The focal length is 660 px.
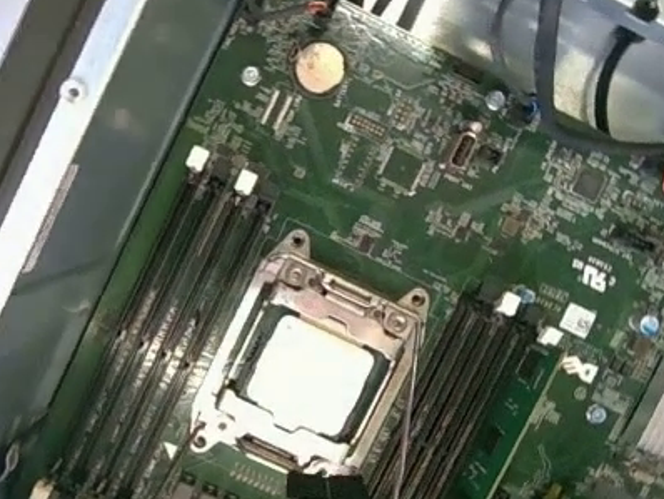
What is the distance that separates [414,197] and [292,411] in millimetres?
103

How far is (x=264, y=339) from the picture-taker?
0.896 ft

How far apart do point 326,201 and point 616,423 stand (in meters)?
0.161

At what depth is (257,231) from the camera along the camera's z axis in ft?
0.891

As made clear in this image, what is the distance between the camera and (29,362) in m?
0.220

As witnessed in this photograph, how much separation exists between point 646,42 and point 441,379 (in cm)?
17.4

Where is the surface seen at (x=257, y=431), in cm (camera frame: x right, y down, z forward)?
(-3.1, 7.6, 27.5)

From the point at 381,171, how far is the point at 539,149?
0.068 metres

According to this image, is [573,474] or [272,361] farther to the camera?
[573,474]

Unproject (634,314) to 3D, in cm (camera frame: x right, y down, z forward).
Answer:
(13.1, 2.8, 29.4)

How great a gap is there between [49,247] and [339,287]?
0.128 m

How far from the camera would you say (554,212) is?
0.288 metres

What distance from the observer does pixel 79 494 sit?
26.3 centimetres

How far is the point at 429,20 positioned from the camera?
291mm

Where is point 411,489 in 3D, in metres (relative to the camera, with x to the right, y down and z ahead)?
(0.034, 0.104, 0.288)

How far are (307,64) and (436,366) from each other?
137mm

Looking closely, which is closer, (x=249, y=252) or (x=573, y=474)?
(x=249, y=252)

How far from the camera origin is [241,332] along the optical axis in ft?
0.902

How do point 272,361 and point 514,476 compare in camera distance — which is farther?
point 514,476

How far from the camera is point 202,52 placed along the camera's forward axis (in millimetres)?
255

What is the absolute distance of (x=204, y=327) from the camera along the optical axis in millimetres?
274
